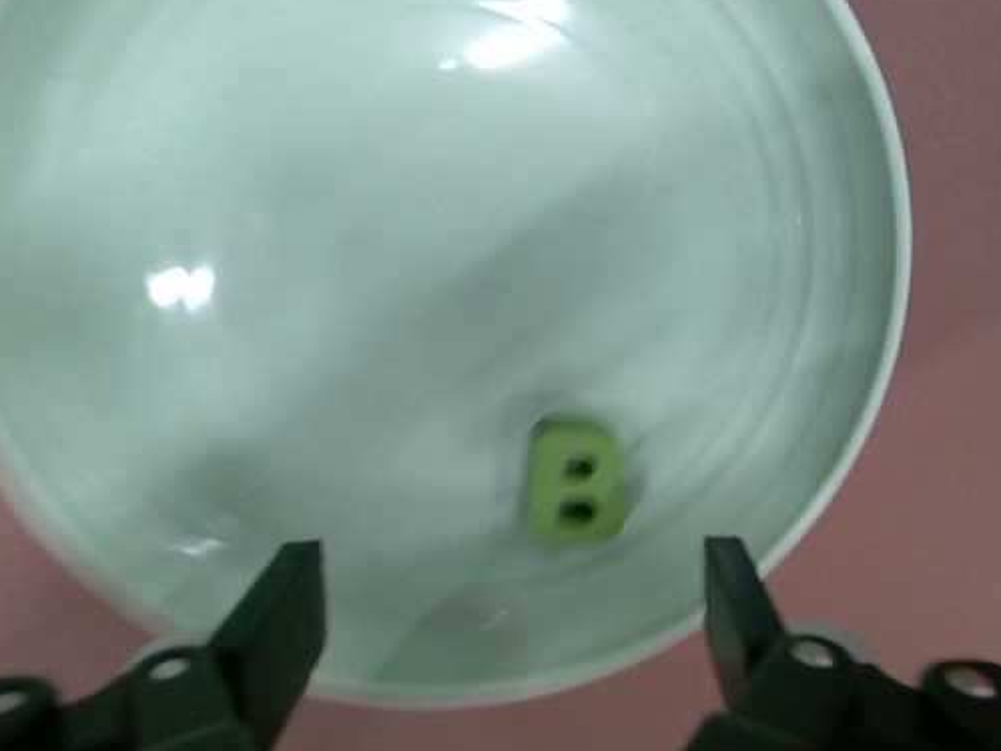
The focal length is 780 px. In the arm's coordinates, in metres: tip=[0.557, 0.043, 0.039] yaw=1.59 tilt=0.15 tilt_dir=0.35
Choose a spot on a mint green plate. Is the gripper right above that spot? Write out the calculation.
Mint green plate: pixel (380, 135)
Where the gripper would land: (513, 481)
Gap right in the picture ≈ -0.027 m
Gap up in the picture ≈ 0.087 m
Picture right, in the arm's axes = (cos(yaw), sin(yaw)) = (cos(1.59), sin(1.59)) = (-0.019, 1.000)
Picture up, in the arm's axes = (-sin(yaw), cos(yaw)) = (-1.000, -0.019)
Move = gap right · picture right + gap up · picture up = -0.027 · (-0.019, 1.000) + 0.087 · (-1.000, -0.019) = (-0.086, -0.029) m
Goal = tip + move = (0.557, 0.043) + (-0.086, -0.029) = (0.471, 0.014) m
Distance to move = √((-0.086)² + (-0.029)²) = 0.091 m
Lined up (within 0.02 m)? 0.091 ≥ 0.02, so no
